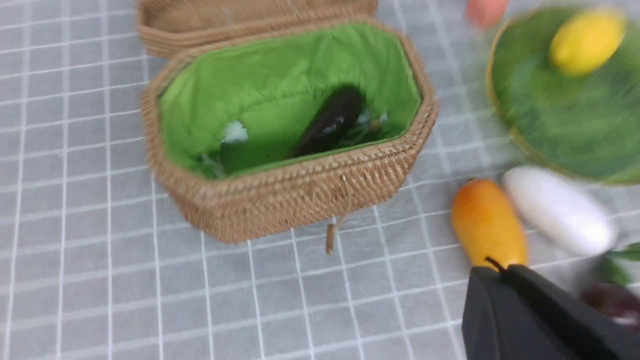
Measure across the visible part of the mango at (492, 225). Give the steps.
True size ≈ 6.2 cm
Edge pixels: (460, 242), (515, 213)
Size in pixels = √((515 − 460)² + (242 − 213)²) = 62 px
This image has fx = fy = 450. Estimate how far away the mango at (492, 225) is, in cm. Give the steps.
Depth = focal length × true size ÷ size in pixels = 450 × 6.2 ÷ 62 = 45.0 cm
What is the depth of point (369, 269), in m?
0.48
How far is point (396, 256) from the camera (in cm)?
48.8
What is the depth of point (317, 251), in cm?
48.9
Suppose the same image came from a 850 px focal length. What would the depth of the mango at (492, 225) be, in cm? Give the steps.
Depth = focal length × true size ÷ size in pixels = 850 × 6.2 ÷ 62 = 85.0 cm
